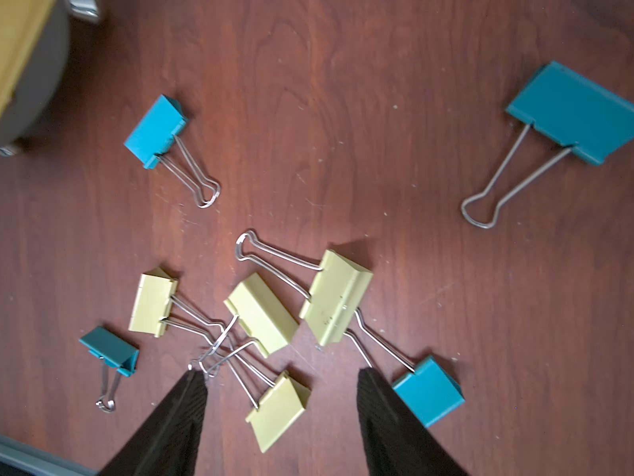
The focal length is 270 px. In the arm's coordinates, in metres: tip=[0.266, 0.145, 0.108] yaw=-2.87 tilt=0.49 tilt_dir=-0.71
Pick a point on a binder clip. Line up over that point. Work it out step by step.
Binder clip: at (563, 104)
Going straight down, the gripper lands at: (321, 309)
Offset right in the picture ≈ 0.122 m
Offset up in the picture ≈ 0.110 m
Picture right, in the arm's axes = (cos(yaw), sin(yaw)) = (cos(-2.87), sin(-2.87)) = (-0.963, -0.268)
Picture up, in the arm's axes = (-sin(yaw), cos(yaw)) = (0.268, -0.963)
Move = offset right * picture right + offset up * picture up = 0.122 * (-0.963, -0.268) + 0.110 * (0.268, -0.963) = (-0.088, -0.139) m
Goal = tip + move = (0.266, 0.145) + (-0.088, -0.139) = (0.178, 0.006) m
Distance to move = sqrt((-0.088)^2 + (-0.139)^2) = 0.165 m
Lined up already (within 0.02 m)? 0.165 >= 0.02, so no
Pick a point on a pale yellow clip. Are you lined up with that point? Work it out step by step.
Pale yellow clip: at (156, 290)
Going straight down, the gripper lands at: (321, 309)
Offset right in the picture ≈ -0.138 m
Offset up in the picture ≈ -0.001 m
Picture right, in the arm's axes = (cos(yaw), sin(yaw)) = (cos(-2.87), sin(-2.87)) = (-0.963, -0.268)
Picture up, in the arm's axes = (-sin(yaw), cos(yaw)) = (0.268, -0.963)
Move = offset right * picture right + offset up * picture up = -0.138 * (-0.963, -0.268) + (-0.001) * (0.268, -0.963) = (0.133, 0.038) m
Goal = tip + move = (0.266, 0.145) + (0.133, 0.038) = (0.399, 0.183) m
Distance to move = sqrt(0.133^2 + 0.038^2) = 0.138 m
Lined up (within 0.02 m)? 0.138 >= 0.02, so no
